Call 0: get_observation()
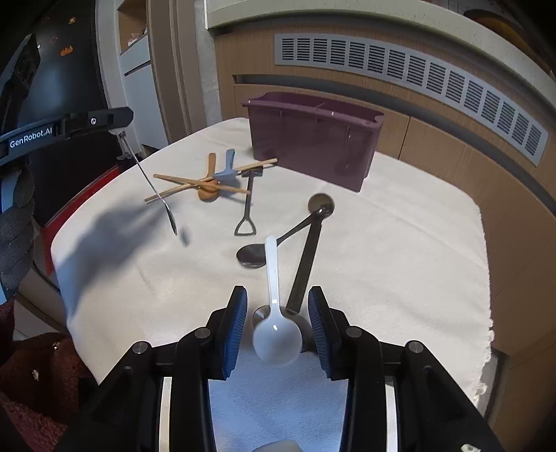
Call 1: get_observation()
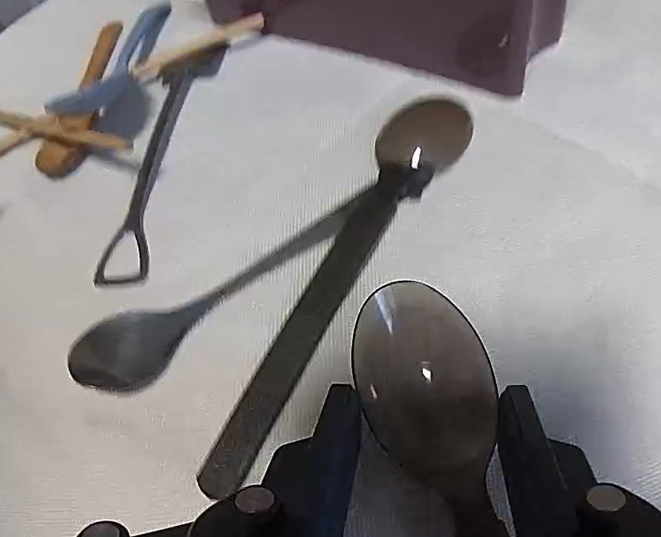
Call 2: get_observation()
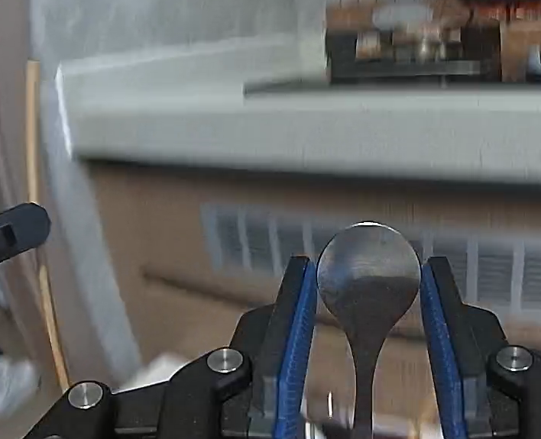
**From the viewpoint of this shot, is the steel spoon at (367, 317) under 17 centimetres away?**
yep

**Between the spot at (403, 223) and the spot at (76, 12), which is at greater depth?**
the spot at (76, 12)

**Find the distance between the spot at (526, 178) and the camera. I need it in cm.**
28.1 centimetres

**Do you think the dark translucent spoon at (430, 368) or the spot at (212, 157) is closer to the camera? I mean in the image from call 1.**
the dark translucent spoon at (430, 368)

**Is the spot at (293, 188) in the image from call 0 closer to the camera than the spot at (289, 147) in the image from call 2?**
yep

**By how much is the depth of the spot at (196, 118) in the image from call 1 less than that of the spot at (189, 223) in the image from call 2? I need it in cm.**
29.8 centimetres

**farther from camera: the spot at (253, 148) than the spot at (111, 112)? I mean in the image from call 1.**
nope

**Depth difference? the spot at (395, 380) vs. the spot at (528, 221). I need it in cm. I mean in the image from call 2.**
12.9 centimetres

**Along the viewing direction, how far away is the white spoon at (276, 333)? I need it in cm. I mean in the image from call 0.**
11.7 centimetres

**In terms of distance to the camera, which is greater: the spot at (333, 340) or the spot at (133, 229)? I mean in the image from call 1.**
the spot at (133, 229)

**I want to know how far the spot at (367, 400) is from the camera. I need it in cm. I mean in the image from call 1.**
12.1 centimetres

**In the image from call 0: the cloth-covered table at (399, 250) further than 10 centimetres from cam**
yep

